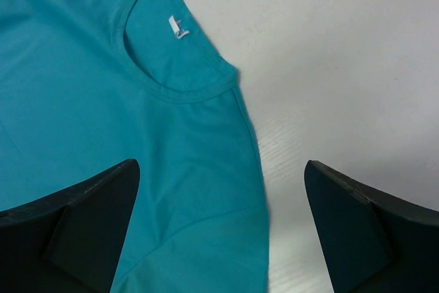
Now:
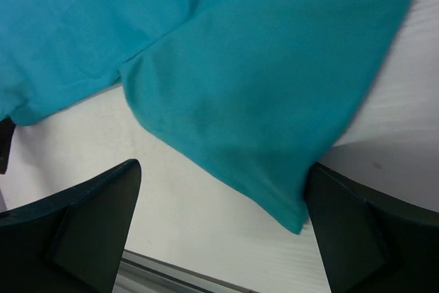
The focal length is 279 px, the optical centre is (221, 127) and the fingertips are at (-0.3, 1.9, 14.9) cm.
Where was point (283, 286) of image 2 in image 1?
out of view
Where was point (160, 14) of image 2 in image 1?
[138, 245]
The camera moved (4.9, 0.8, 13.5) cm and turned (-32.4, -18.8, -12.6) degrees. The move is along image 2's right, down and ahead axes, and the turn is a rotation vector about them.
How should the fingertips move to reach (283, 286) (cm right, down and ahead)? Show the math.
Match in image 1: out of view, so can't triangulate
Depth by eye ~ 17.6 cm
Right of the camera ~ 3.9 cm
Down from the camera ~ 10.2 cm
Offset = (right, down, depth) - fingertips = (3.9, 10.2, 17.6) - (-0.3, 1.9, 14.9) = (4.2, 8.3, 2.7) cm
Between the fingers? no
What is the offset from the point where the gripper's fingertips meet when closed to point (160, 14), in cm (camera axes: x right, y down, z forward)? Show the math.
Match in image 1: (138, 245)
Lens distortion: small
Corrected for the turn = (138, 245) rotated by (32.4, 18.8, 12.6) degrees = (231, 70)
Disparity in x = 231 - 160 = 71 px
Pixels from centre = 231 - 221 = 10 px
Depth = (focal length * move right - pixels from centre * move ahead) / disparity = (279 * 4.9 - 10 * 13.5) / 71 = (1367.1 - 135) / 71 = 1232.1 / 71 = 17.4 cm
Right of the camera = (x - centre x) * depth / focal length = (160 - 221) * 17.4 / 279 = -3.8 cm
Down from the camera = (y - centre y) * depth / focal length = (14 - 127) * 17.4 / 279 = -7.0 cm
Offset = (right, down, depth) - fingertips = (-3.8, -7.0, 17.4) - (-0.3, 1.9, 14.9) = (-3.5, -8.9, 2.5) cm
Between the fingers? no
